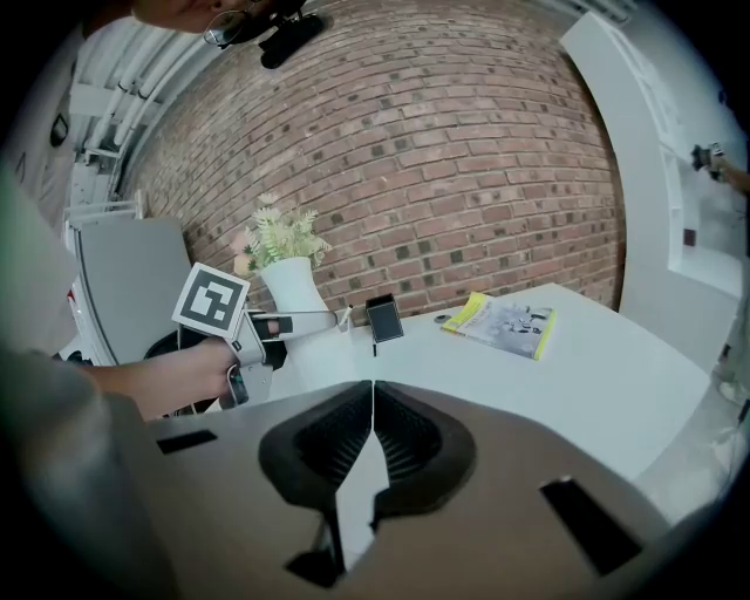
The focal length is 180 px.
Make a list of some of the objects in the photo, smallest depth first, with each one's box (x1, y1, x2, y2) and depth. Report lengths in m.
white vase: [260, 258, 360, 393], 0.229 m
yellow magazine: [442, 292, 555, 360], 0.339 m

